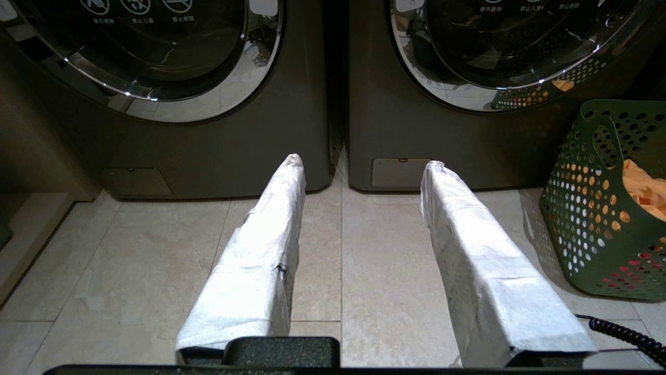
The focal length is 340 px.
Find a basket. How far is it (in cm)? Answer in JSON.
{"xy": [588, 208], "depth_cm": 70.8}
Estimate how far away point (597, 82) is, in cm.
75.2
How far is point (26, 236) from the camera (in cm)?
89.3
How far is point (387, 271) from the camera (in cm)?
84.4
